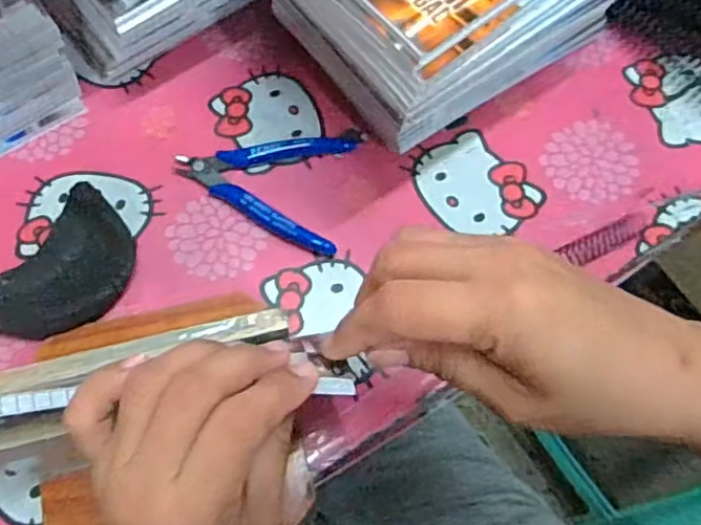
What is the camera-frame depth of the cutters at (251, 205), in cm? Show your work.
Edge pixels: (179, 156), (346, 154)
Actual span across the view ≈ 11.5 cm
Apparent span = sqrt((346 - 179)^2 + (156 - 154)^2) = 167 px
Focal length ≈ 650 px
Depth = focal length * actual span / apparent span = 650 * 11.5 / 167 = 44.8 cm
